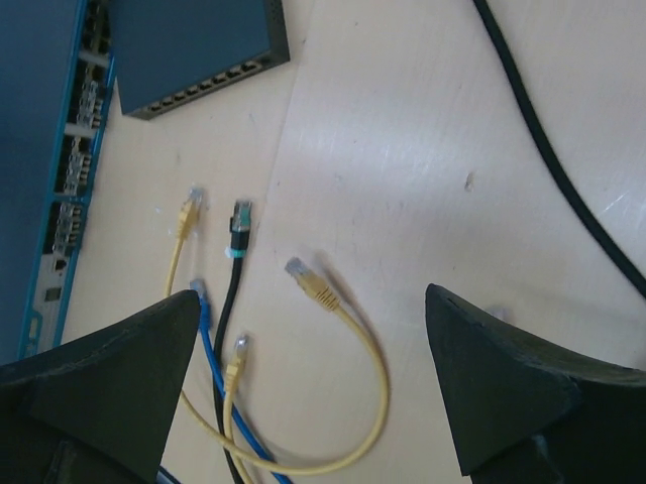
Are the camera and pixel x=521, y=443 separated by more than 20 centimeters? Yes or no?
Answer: No.
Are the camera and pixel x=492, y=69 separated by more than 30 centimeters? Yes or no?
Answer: No.
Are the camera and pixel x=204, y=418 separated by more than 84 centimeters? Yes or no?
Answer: No.
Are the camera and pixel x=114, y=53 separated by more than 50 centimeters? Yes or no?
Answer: No.
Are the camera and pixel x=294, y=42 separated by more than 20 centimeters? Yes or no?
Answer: Yes.
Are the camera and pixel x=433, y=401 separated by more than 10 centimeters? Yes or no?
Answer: Yes.
